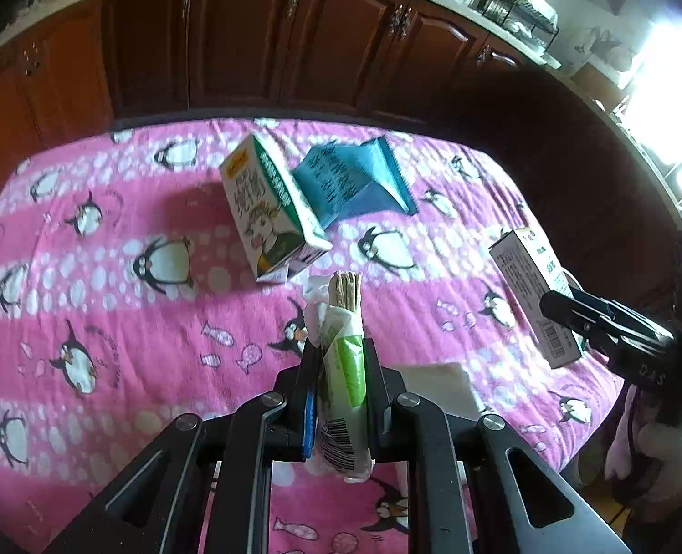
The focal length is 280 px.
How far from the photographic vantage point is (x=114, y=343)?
0.152m

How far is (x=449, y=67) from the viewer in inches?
37.40

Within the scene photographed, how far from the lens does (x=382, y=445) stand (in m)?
0.067

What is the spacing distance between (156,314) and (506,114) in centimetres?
175.4

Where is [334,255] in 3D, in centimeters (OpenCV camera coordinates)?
(-0.6, -1.8, 23.8)

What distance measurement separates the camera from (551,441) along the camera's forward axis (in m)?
0.153

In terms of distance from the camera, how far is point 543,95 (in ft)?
3.021

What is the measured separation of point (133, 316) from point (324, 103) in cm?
124.3

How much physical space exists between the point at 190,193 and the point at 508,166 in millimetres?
1607

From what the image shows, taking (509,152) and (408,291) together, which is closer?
(408,291)

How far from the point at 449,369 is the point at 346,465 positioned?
0.127m

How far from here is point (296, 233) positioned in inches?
6.84

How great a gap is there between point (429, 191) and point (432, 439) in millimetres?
306

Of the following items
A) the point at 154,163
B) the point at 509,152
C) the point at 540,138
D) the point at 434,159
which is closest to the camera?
the point at 154,163

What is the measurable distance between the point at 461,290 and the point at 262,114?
1.205 meters

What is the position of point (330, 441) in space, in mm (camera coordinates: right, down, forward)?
(-4, 56, 84)

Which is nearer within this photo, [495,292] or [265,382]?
[265,382]

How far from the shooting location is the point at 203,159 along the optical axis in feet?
0.822

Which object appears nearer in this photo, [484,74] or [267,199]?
[267,199]

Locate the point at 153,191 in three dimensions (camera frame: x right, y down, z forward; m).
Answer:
(-0.179, -0.083, 0.217)

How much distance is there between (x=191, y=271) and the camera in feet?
0.645

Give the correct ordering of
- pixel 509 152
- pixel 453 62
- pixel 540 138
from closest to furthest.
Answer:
pixel 453 62, pixel 540 138, pixel 509 152

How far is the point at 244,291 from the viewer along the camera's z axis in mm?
202
